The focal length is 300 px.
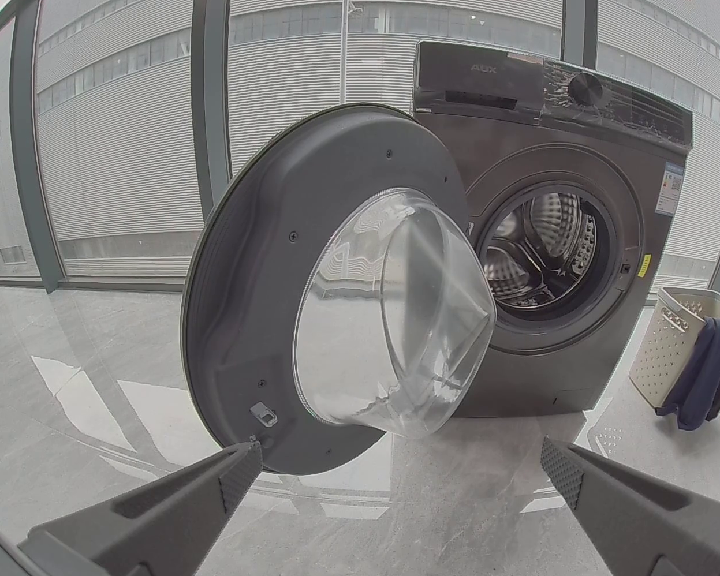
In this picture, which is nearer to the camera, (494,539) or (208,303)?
(208,303)

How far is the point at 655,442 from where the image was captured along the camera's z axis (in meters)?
0.551

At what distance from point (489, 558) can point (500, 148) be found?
76.6 centimetres

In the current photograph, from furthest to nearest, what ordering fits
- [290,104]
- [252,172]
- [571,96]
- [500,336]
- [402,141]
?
[290,104]
[500,336]
[571,96]
[402,141]
[252,172]

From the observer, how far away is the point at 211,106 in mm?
1052

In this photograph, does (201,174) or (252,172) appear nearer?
(252,172)

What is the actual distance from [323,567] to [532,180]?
2.669ft

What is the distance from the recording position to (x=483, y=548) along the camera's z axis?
1.433ft

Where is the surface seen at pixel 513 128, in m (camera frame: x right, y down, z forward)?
(0.251, -0.272, 0.428)

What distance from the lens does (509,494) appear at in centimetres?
53.4

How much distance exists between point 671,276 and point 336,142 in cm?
216.0

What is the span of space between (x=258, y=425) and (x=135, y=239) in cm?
169.8

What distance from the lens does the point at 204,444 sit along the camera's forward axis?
0.688 meters

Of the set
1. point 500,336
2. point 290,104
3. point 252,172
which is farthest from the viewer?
point 290,104

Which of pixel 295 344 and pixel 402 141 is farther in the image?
pixel 402 141

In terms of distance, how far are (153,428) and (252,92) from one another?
4.183 feet

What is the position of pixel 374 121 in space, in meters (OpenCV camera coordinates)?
(0.010, -0.149, 0.249)

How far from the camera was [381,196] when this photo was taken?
11.22 inches

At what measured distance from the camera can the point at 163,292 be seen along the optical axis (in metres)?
1.494

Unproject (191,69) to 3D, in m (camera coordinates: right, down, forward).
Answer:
(-0.682, -0.854, 0.955)

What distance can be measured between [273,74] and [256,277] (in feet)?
4.136

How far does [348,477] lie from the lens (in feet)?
2.014

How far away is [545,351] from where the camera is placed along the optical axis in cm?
61.5
